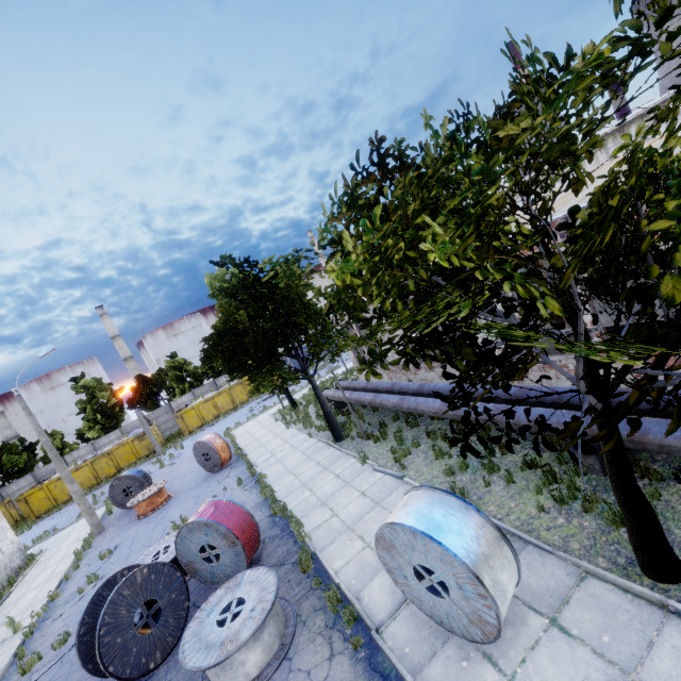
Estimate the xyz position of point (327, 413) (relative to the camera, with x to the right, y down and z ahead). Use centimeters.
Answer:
(-58, 320, 1496)

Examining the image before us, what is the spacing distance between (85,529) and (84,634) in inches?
680

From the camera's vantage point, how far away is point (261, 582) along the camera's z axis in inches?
286

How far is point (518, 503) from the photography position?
7.25m

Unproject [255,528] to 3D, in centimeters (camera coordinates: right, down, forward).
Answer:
(-235, 523, 948)

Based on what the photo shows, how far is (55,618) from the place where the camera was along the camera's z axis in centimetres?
1173

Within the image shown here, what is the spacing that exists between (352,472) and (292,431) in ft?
28.7

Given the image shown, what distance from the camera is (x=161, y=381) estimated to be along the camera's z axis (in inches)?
1826

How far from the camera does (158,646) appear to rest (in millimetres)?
7656

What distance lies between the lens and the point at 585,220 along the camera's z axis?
3.11 m

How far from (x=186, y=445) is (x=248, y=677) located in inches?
1096

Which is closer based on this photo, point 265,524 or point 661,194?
point 661,194

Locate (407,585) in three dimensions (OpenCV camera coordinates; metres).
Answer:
(1.12, 4.15, 5.76)

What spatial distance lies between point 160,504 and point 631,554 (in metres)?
19.8

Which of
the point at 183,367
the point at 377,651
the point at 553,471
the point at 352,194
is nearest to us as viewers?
the point at 352,194

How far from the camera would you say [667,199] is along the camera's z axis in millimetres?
2488

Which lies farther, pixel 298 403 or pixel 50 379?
pixel 50 379

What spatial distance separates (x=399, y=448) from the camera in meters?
11.2

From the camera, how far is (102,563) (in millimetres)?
14500

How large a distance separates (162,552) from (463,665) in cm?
973

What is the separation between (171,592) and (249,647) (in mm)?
3207

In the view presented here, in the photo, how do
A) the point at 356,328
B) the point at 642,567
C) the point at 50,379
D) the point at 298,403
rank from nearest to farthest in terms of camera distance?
the point at 642,567 → the point at 356,328 → the point at 298,403 → the point at 50,379
